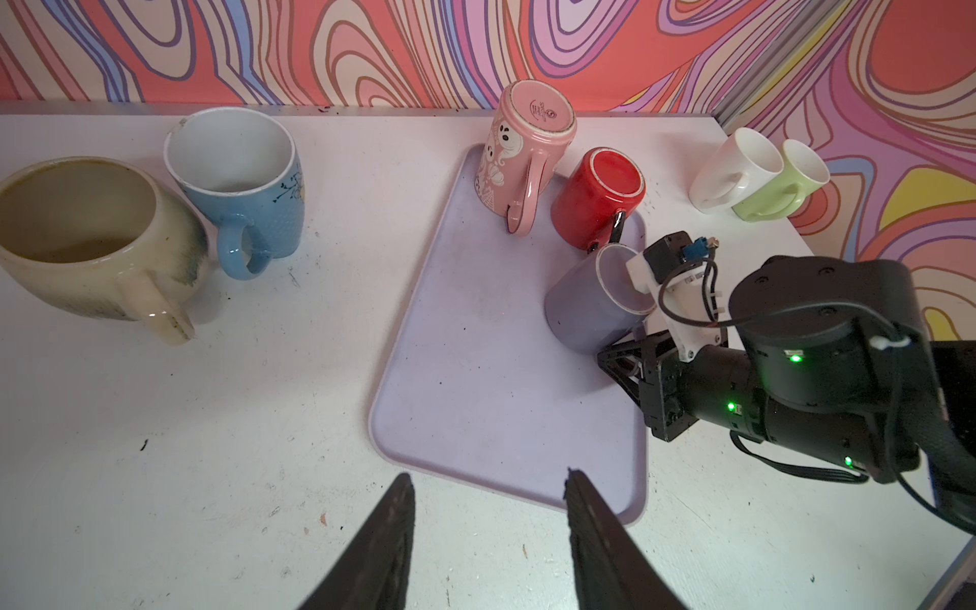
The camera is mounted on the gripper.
If you push the red mug at x=605, y=189 sideways from its left side, as seen from the camera, does it move away from the gripper or toward the gripper?
away from the gripper

I want to add a text label beside the pink mug at x=534, y=125 on its side away from the gripper. Should it go to the right or left of the pink mug at x=534, y=125?
right

